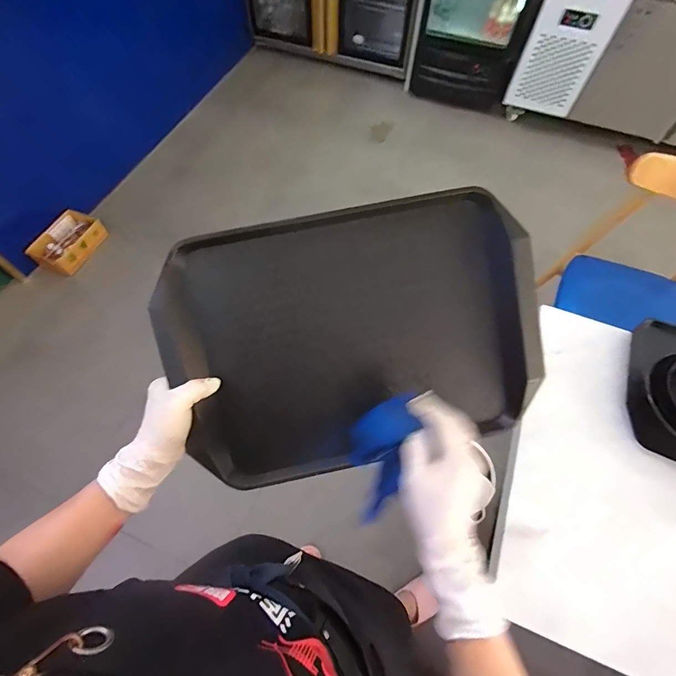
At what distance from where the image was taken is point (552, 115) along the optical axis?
2.190 meters

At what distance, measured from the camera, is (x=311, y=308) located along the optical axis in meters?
0.431

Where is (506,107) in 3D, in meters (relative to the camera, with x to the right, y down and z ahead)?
(1.036, -1.422, 2.252)

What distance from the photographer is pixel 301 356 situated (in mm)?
446

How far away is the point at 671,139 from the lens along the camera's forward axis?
199.5cm

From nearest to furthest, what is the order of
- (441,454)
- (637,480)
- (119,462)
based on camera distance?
(441,454)
(119,462)
(637,480)

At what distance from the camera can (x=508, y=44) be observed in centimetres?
205.6

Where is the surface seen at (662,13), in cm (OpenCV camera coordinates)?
(148.9, -148.9, 167.8)

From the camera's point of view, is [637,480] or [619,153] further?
[619,153]

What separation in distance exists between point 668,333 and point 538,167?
1.937 m

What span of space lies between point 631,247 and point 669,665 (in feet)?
3.755

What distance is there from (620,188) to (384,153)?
141.1cm

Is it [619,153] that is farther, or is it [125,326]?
[619,153]

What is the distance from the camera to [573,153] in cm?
222.2

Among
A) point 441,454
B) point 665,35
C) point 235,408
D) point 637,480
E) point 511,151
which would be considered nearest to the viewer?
point 441,454

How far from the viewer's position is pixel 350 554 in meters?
1.193

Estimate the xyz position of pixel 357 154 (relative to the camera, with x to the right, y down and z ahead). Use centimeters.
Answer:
(11.6, -108.0, 214.8)

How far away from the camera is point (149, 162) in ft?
6.384

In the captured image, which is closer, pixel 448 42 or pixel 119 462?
pixel 119 462

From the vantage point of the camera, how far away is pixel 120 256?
1.776 metres

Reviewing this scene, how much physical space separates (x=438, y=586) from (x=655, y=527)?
57.6cm

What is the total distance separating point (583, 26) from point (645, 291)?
1.506 metres

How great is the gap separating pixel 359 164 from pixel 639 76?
1.490 meters
